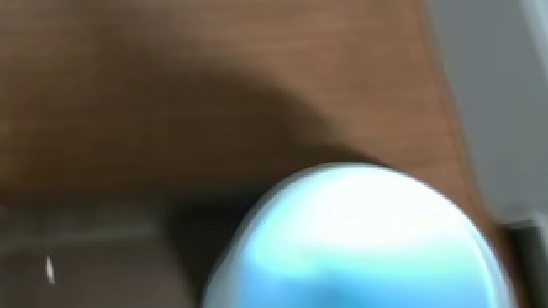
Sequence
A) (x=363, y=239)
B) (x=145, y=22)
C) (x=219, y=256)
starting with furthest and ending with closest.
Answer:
1. (x=145, y=22)
2. (x=219, y=256)
3. (x=363, y=239)

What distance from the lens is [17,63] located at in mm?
212

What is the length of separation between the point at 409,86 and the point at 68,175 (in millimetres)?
159

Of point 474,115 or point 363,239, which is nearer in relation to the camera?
point 363,239

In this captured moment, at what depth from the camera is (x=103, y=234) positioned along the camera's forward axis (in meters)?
0.201

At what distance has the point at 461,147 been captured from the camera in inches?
10.37

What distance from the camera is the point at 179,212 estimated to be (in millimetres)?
212

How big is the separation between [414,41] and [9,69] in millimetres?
184

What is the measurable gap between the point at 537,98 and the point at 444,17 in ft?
0.213

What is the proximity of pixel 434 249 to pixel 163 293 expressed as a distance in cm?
10.1

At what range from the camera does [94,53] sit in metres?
0.223

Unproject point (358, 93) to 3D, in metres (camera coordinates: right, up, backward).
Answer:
(0.038, 0.027, -0.255)

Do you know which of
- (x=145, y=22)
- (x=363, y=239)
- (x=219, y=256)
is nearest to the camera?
(x=363, y=239)

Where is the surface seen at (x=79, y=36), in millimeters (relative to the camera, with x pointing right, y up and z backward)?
(-81, 49, -223)

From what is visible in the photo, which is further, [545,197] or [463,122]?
[463,122]

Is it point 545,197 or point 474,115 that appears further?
point 474,115

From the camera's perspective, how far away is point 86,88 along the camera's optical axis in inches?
8.57

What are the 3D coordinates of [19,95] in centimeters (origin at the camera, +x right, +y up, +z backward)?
(-10.0, 2.3, -20.9)

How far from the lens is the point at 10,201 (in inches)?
7.70

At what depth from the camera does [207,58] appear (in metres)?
0.238

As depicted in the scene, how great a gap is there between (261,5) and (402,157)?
0.308 feet

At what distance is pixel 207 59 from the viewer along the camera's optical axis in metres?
0.237

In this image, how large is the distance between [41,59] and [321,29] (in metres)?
0.125
